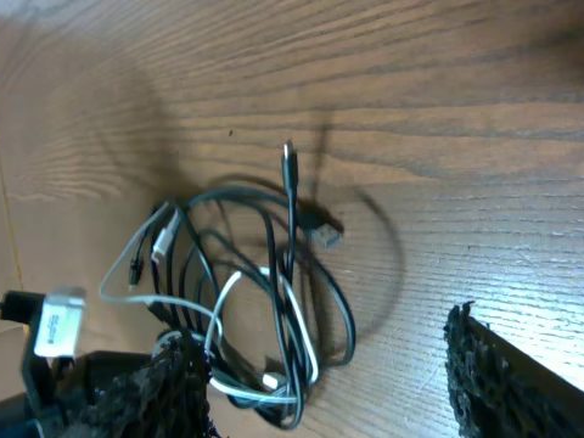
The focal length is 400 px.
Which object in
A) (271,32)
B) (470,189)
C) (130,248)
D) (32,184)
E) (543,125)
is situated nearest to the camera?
(543,125)

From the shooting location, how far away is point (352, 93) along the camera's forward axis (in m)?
0.216

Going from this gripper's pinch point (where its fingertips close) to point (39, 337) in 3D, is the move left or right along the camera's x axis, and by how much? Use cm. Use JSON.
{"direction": "left", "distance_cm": 17.2}

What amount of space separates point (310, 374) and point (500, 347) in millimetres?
212

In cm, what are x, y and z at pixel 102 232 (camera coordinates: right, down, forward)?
(-22.7, 1.7, 48.6)

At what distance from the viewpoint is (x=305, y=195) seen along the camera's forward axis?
25.1cm

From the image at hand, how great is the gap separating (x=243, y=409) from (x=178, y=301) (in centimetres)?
11.4

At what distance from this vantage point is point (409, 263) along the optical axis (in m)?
0.208

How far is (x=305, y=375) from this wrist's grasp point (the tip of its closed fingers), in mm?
188

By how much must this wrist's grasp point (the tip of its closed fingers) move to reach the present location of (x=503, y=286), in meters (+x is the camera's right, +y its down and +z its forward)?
(0.093, -0.003, 0.082)

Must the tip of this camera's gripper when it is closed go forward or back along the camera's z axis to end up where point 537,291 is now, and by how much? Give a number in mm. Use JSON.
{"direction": "forward", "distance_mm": 73}

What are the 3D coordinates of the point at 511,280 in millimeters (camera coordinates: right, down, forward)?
(100, 28, 174)

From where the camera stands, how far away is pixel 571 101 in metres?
0.148

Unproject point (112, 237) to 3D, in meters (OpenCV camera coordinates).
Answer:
(-0.208, 0.022, 0.468)

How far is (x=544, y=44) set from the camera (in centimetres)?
15.1

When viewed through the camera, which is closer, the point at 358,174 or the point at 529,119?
the point at 529,119

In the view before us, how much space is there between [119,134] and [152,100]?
0.079 m

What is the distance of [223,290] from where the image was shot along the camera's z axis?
327mm

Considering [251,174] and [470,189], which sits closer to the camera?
[470,189]

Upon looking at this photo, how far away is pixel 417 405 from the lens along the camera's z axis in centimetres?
21.9

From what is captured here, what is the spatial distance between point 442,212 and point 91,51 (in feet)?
1.353

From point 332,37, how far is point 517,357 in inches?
7.79

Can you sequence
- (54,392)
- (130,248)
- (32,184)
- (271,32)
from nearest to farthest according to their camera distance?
(271,32) < (54,392) < (130,248) < (32,184)

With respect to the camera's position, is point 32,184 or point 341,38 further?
point 32,184

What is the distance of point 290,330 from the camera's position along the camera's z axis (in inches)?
10.62

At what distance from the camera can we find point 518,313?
0.571 ft

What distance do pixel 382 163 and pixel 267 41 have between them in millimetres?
115
